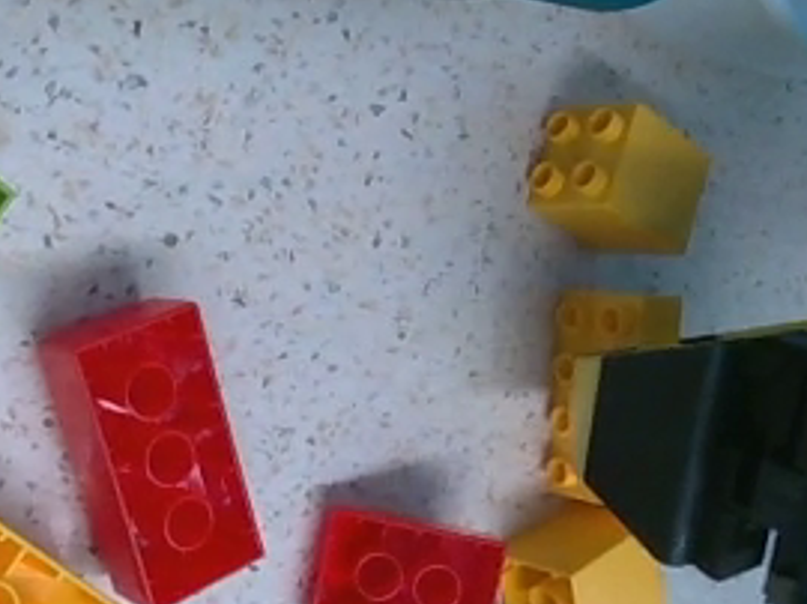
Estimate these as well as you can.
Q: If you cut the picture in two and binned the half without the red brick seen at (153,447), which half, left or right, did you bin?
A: Right.
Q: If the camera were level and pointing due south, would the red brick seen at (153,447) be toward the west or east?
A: East.
